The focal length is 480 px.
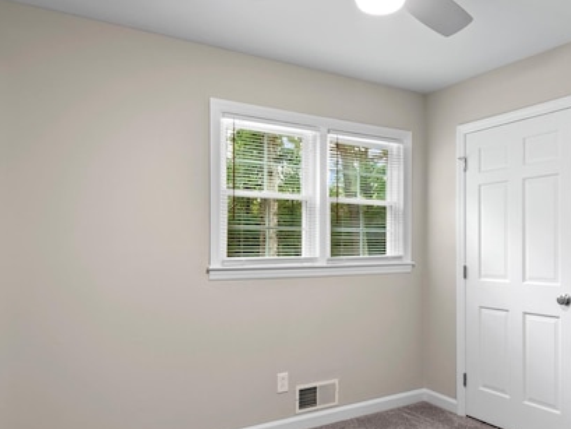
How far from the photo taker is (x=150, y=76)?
2.89 m

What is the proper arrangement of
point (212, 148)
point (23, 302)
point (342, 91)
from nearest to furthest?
point (23, 302)
point (212, 148)
point (342, 91)

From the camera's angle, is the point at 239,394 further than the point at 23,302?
Yes

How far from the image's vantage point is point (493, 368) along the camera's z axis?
3.30 meters

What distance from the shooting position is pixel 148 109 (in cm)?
287

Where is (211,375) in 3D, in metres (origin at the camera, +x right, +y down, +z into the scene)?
(-0.46, 1.00, 2.98)

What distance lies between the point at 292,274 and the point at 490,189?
1521 millimetres

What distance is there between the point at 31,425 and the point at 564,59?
12.0ft

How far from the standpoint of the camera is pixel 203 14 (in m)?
2.66

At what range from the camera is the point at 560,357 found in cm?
288

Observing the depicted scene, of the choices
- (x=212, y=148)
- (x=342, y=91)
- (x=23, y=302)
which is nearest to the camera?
(x=23, y=302)

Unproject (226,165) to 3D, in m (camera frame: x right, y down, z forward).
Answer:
(-0.37, -0.31, 3.13)

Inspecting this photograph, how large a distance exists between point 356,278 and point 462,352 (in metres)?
0.97

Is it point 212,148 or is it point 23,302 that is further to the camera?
point 212,148

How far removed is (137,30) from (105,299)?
1540 millimetres

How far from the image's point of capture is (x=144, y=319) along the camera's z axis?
9.15 ft

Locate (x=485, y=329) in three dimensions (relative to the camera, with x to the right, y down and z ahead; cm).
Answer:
(143, 82, 339)

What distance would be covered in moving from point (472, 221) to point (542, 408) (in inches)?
52.3

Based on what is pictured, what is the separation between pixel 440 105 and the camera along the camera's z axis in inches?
152

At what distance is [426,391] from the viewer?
12.5 feet

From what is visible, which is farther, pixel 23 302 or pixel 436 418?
pixel 436 418

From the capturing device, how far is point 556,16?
2602 mm

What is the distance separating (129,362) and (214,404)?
0.61 metres
